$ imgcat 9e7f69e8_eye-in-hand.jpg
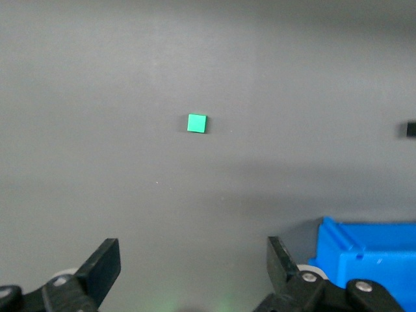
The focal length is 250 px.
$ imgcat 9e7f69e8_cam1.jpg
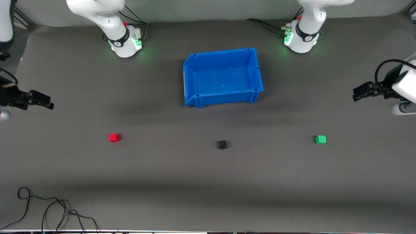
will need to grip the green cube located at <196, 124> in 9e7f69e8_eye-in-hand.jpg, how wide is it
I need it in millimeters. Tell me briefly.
40 mm or so.

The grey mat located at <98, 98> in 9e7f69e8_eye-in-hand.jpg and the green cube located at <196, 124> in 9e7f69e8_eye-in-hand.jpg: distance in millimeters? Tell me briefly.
Somewhere around 229 mm.

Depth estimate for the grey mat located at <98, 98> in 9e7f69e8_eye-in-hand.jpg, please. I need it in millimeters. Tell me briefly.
I'd estimate 555 mm.

